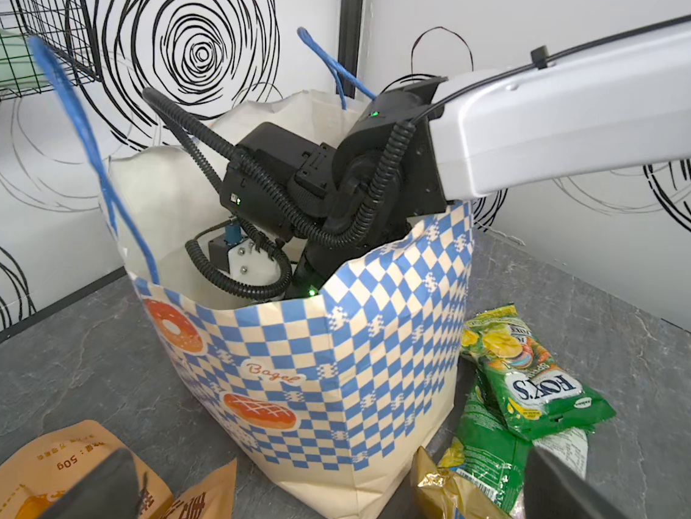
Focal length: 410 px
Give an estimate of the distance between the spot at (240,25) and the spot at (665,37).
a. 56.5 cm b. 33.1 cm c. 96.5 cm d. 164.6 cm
a. 56.5 cm
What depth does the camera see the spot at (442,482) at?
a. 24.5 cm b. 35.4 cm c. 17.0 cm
b. 35.4 cm
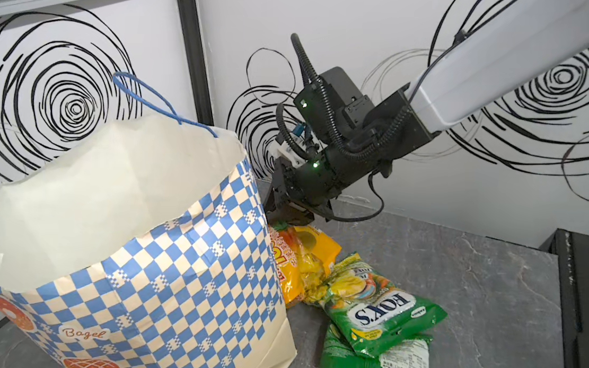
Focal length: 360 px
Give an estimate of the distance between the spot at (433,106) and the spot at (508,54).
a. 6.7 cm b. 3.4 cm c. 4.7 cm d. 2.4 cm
a. 6.7 cm
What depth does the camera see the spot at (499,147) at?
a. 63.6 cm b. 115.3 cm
a. 63.6 cm
